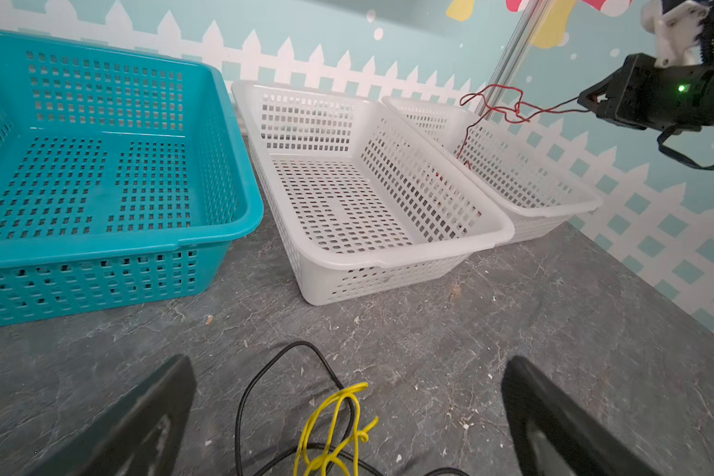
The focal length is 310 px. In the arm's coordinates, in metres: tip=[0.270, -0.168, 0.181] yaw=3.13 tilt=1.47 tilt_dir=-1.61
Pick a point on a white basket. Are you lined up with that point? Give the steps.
White basket: at (382, 217)
Going straight down, the gripper lands: below the picture
Error right in the picture ≈ 0.106 m
Error up in the picture ≈ 0.327 m
Picture right, in the arm's axes = (cos(yaw), sin(yaw)) = (cos(3.13), sin(3.13)) = (-1.000, 0.012)
Picture up, in the arm's axes = (-sin(yaw), cos(yaw)) = (-0.012, -1.000)
Move = error right × picture right + error up × picture up = 0.106 × (-1.000, 0.012) + 0.327 × (-0.012, -1.000) = (-0.110, -0.326) m
Target = tip + move = (0.270, -0.168) + (-0.110, -0.326) = (0.160, -0.494) m
Distance to move = √((-0.110)² + (-0.326)²) = 0.344 m
Lined up (within 0.02 m)? 0.344 ≥ 0.02, so no
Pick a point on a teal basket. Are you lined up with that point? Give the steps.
Teal basket: at (78, 198)
Going straight down, the gripper lands: below the picture
Error right in the picture ≈ -0.251 m
Error up in the picture ≈ 0.234 m
Picture right, in the arm's axes = (cos(yaw), sin(yaw)) = (cos(3.13), sin(3.13)) = (-1.000, 0.012)
Picture up, in the arm's axes = (-sin(yaw), cos(yaw)) = (-0.012, -1.000)
Move = error right × picture right + error up × picture up = -0.251 × (-1.000, 0.012) + 0.234 × (-0.012, -1.000) = (0.248, -0.237) m
Target = tip + move = (0.270, -0.168) + (0.248, -0.237) = (0.518, -0.405) m
Distance to move = √(0.248² + (-0.237)²) = 0.343 m
Lined up (within 0.02 m)? 0.343 ≥ 0.02, so no
